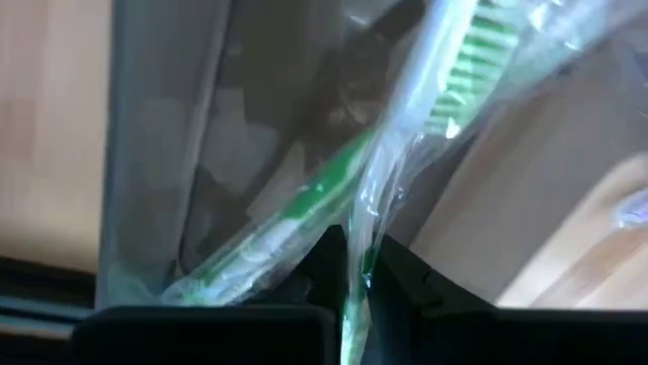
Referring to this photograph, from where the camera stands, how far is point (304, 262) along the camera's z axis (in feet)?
0.254

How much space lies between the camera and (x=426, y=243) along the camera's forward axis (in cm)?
19.0

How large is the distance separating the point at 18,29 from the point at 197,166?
0.236ft

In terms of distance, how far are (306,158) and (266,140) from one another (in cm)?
2.0

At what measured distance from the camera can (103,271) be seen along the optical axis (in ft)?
0.529

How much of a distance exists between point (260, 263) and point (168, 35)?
0.101m

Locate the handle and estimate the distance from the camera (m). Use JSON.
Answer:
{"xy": [238, 266], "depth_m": 0.159}

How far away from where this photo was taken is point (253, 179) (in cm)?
15.0

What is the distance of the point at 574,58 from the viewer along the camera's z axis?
0.145 meters

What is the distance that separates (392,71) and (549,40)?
70 millimetres

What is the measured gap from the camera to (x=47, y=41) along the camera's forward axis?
11.1cm

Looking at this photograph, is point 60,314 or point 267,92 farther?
point 60,314

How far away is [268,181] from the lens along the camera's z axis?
0.152 metres

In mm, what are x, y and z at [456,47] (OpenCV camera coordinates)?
(53, -54, 131)

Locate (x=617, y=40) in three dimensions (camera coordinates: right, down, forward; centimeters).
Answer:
(13.0, -6.3, 14.5)

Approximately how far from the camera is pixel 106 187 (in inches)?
5.53

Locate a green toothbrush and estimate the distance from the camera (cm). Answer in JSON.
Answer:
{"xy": [303, 203], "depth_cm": 15.3}

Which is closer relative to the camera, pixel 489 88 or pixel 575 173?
pixel 489 88

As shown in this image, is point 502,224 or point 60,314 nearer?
point 60,314
